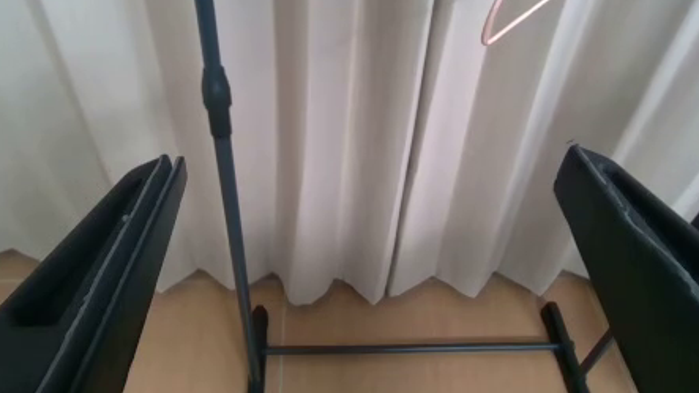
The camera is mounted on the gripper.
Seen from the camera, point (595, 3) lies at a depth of 88.8 centimetres.
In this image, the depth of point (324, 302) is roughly 139.6 centimetres.
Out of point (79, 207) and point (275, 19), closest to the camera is point (275, 19).
